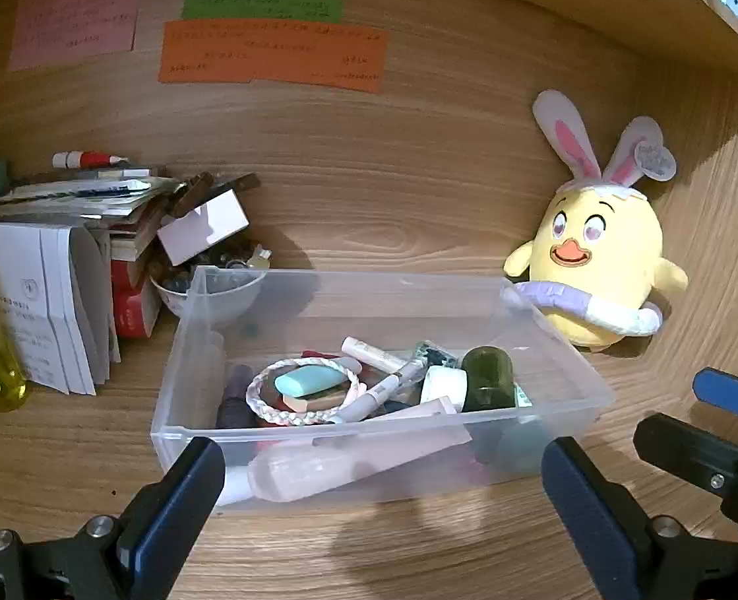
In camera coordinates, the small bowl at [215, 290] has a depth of 11.5 in.
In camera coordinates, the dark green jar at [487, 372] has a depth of 11.0 in.
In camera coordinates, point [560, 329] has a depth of 14.6 in.
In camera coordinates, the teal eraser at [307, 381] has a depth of 9.0 in.
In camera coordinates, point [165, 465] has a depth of 6.2 in.
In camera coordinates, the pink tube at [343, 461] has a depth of 7.4 in.
